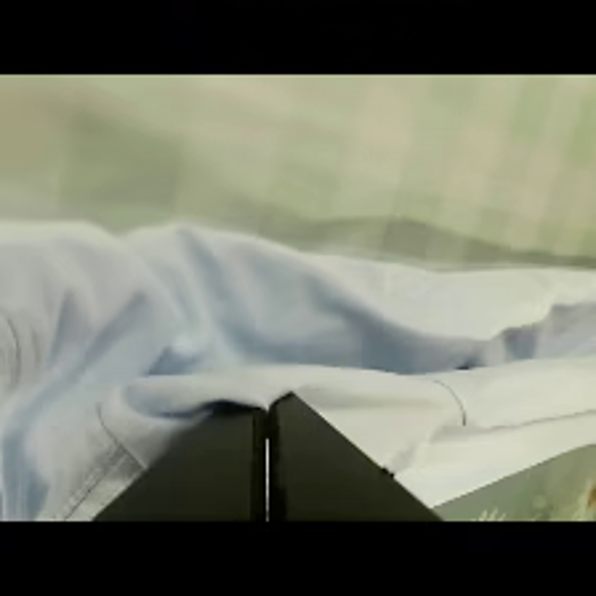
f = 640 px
**What depth would a depth sensor at the camera report for the surface at (453, 171)?
Options: 49 mm | 315 mm | 92 mm | 170 mm**
315 mm

**Is the surface at (373, 206) at a shallower depth than the surface at (89, 99)?
Options: No | Yes**
No

**Along the viewing direction, how far away is the surface at (586, 227)?
Options: 971 mm | 443 mm | 202 mm | 92 mm**
443 mm

**So how far away from us is the surface at (472, 176) in this picture?
Options: 186 mm | 328 mm**
328 mm

**How far is the surface at (533, 246) from where the picture was taken?
Options: 2128 mm | 698 mm | 1218 mm | 400 mm**
400 mm

**What's the length of the vector from the surface at (453, 171) to the surface at (472, 176)?
Options: 33 mm | 18 mm**
18 mm

**In this picture, how far from the camera is the surface at (129, 230)?
Options: 108 mm | 208 mm**
208 mm

